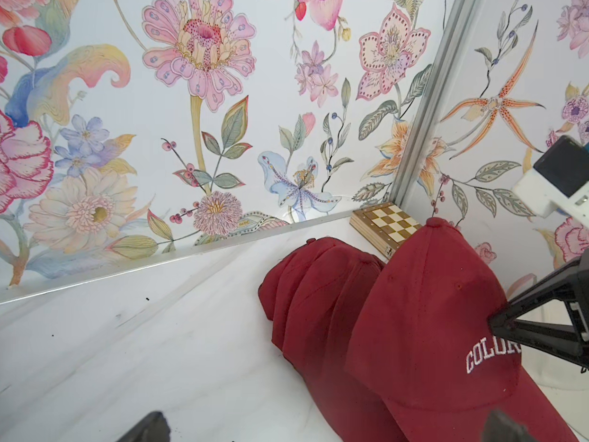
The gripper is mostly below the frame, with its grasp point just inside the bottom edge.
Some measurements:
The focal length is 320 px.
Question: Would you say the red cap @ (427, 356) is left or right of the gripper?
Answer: right

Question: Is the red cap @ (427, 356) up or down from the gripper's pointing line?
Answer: down

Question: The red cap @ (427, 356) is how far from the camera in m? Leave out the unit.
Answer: 0.257

